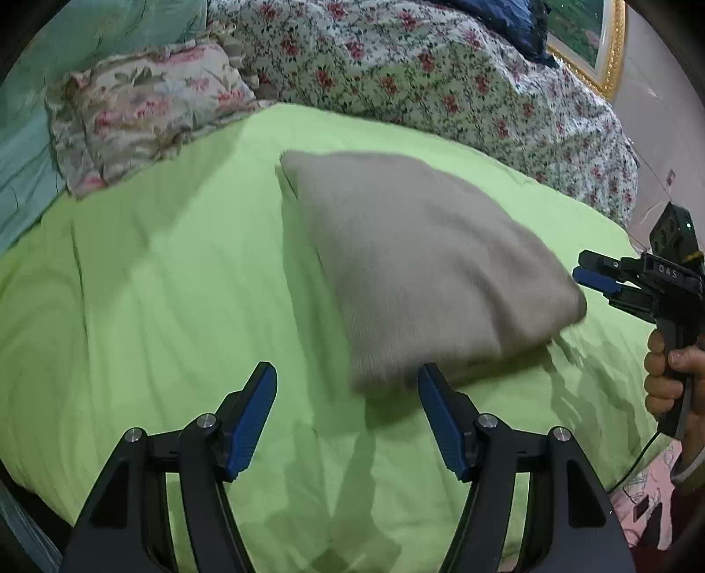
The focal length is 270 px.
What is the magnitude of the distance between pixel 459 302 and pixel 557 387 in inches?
5.85

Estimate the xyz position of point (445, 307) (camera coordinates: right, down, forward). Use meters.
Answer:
(0.062, 0.006, 0.165)

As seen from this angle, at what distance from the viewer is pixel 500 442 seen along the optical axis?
0.198 ft

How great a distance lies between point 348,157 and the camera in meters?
0.295

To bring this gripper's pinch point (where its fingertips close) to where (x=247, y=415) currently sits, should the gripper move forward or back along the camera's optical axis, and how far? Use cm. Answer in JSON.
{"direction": "back", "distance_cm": 5.3}

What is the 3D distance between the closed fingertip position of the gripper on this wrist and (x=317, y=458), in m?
0.055

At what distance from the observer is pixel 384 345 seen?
0.147 m

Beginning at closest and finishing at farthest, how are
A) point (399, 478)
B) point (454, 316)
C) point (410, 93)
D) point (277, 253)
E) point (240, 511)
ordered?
point (240, 511) → point (399, 478) → point (454, 316) → point (277, 253) → point (410, 93)

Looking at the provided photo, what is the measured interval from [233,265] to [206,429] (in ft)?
0.548

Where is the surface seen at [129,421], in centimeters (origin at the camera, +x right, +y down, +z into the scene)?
(-12.7, 7.2, 10.9)

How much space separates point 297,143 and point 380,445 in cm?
41.5

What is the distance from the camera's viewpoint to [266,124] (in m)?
0.403

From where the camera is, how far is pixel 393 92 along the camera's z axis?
0.461 meters

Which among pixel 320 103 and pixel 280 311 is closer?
pixel 280 311

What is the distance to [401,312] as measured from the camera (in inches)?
6.16

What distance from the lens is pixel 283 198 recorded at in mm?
286

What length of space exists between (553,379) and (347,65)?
2.008 feet

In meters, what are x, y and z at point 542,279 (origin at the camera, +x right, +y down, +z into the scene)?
(0.180, -0.017, 0.204)

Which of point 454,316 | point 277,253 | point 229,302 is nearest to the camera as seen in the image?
point 454,316

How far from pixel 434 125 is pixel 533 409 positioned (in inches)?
23.27

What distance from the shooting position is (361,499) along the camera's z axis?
0.391 feet

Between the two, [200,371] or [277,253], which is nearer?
[200,371]

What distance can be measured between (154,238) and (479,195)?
14.11 inches

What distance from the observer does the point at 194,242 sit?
0.217 meters

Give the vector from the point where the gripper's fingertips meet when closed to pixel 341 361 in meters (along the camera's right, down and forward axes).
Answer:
(-0.003, 0.006, 0.042)

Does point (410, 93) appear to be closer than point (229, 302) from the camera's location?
No

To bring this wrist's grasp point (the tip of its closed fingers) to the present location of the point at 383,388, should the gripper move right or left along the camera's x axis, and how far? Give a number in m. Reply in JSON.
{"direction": "right", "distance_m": 0.020}
